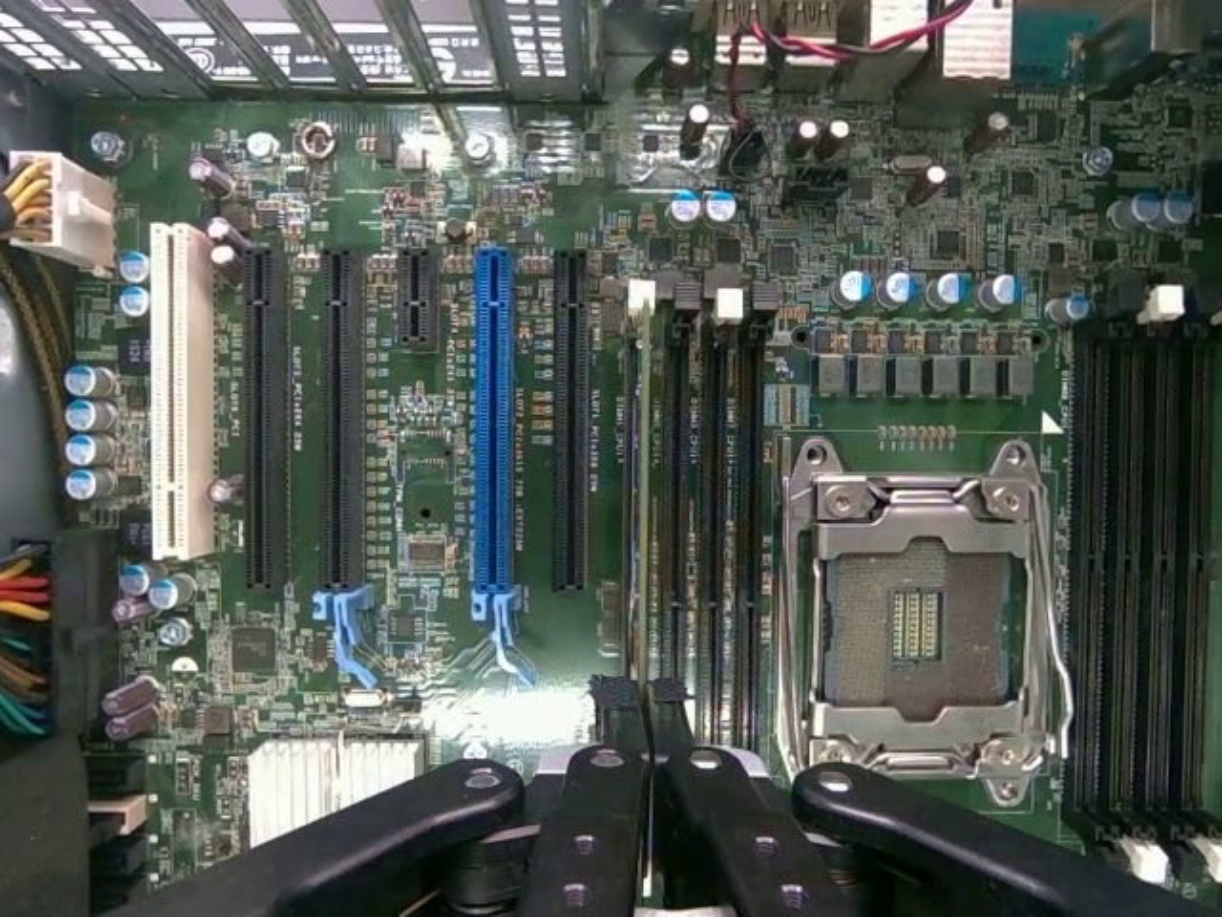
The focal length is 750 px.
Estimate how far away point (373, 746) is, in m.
0.204
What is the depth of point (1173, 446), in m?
0.209
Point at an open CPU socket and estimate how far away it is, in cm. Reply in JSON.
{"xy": [919, 621], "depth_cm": 20.9}
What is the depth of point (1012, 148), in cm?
20.9
